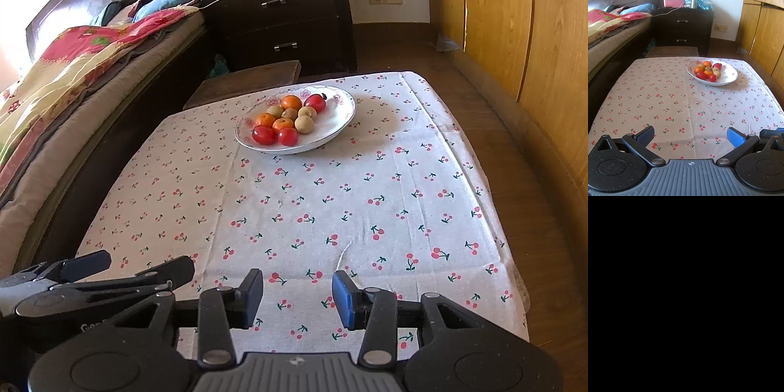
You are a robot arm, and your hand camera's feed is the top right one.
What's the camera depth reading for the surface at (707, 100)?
About 32 cm

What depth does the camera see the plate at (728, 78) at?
About 39 cm

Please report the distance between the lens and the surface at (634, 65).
About 46 cm

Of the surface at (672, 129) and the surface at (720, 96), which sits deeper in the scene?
The surface at (720, 96)

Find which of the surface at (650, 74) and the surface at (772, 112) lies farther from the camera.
The surface at (650, 74)

